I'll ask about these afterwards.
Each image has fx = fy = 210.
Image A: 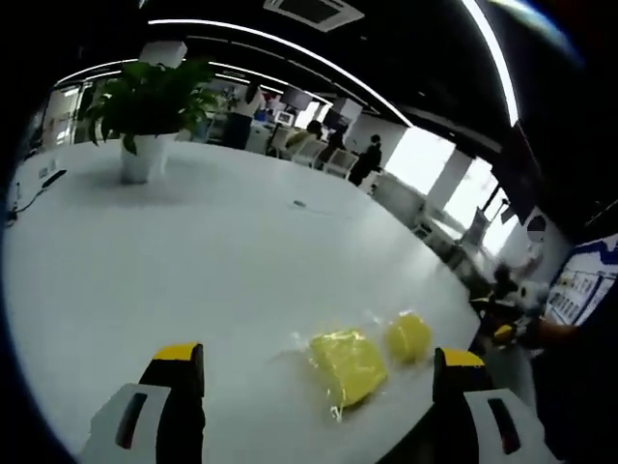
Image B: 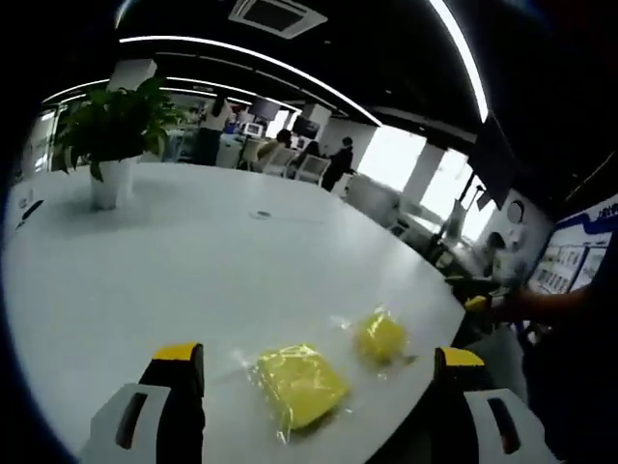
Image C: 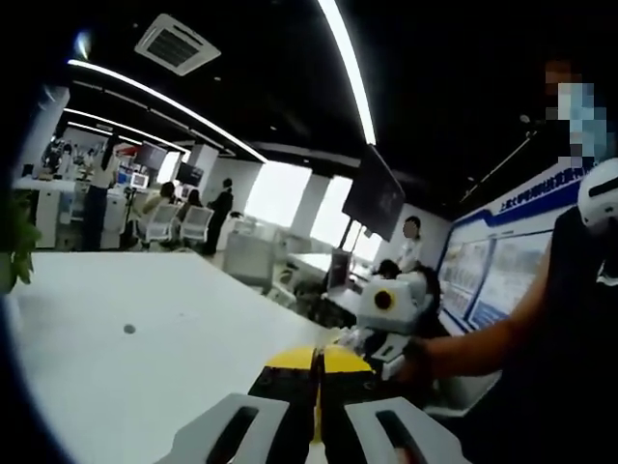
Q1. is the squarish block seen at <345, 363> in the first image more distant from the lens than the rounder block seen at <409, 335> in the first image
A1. no

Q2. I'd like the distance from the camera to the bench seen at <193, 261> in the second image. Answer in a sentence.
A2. From the lens, the bench seen at <193, 261> in the second image is about 309mm away.

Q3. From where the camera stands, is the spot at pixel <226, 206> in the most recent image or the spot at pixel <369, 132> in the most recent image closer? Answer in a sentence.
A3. Looking at the spot at pixel <226, 206> in the most recent image and the spot at pixel <369, 132> in the most recent image, what sits nearer the lens is the spot at pixel <369, 132> in the most recent image.

